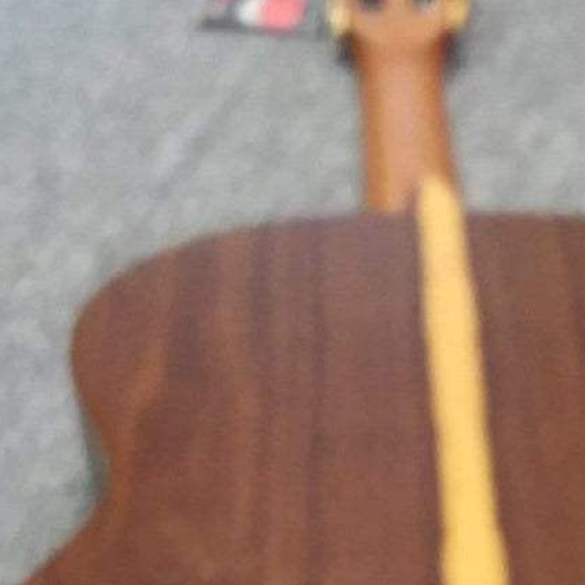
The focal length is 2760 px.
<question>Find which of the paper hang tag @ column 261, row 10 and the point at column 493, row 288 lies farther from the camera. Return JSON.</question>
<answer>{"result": "paper hang tag @ column 261, row 10"}</answer>
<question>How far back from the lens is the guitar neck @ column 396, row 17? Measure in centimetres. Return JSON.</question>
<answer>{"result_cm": 155.0}</answer>
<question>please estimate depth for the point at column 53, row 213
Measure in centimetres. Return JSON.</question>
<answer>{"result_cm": 155.5}</answer>
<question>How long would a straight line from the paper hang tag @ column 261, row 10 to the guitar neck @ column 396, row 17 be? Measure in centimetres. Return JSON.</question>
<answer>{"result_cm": 23.6}</answer>
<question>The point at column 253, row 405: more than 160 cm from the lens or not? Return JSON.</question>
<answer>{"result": false}</answer>
